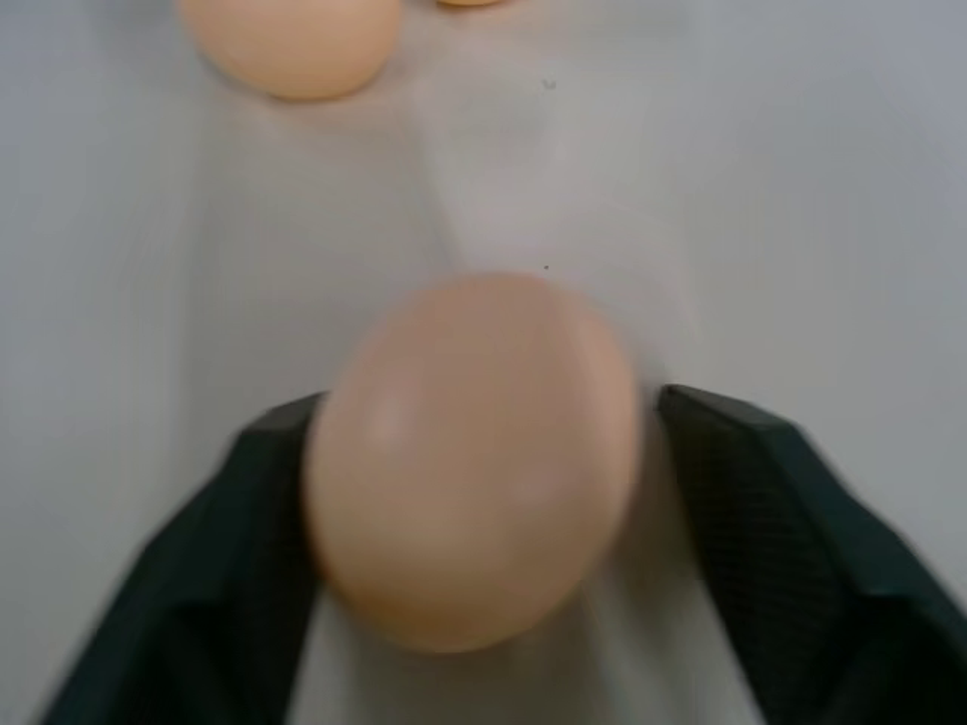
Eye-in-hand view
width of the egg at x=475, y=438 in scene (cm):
4.1
